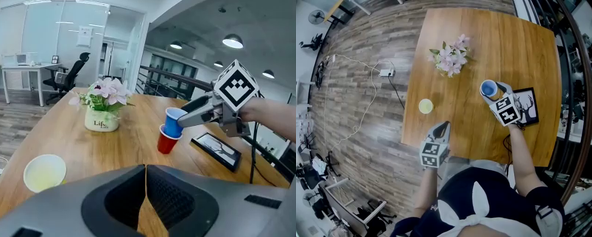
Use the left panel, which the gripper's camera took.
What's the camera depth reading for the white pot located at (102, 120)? Approximately 354 millimetres.
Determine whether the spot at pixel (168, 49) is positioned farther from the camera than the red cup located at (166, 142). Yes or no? Yes.
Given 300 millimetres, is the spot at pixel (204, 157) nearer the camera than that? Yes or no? No.
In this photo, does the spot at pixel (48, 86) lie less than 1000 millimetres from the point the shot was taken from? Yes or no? No.
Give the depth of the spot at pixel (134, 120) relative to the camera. Approximately 506 millimetres.
